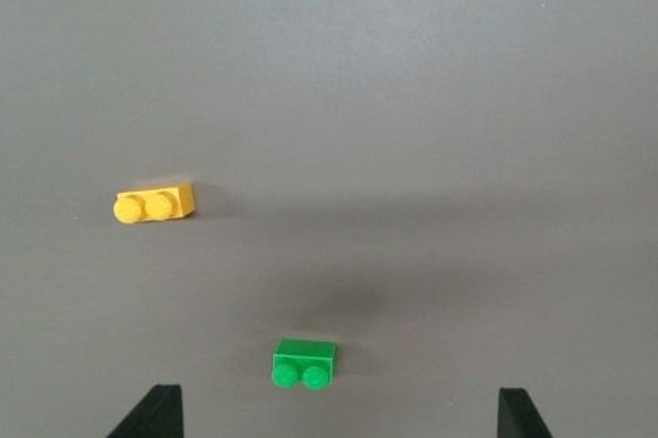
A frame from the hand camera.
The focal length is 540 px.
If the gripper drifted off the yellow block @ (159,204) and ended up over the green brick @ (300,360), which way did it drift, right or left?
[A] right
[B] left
A
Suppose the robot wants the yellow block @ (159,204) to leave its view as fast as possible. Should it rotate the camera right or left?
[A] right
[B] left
A
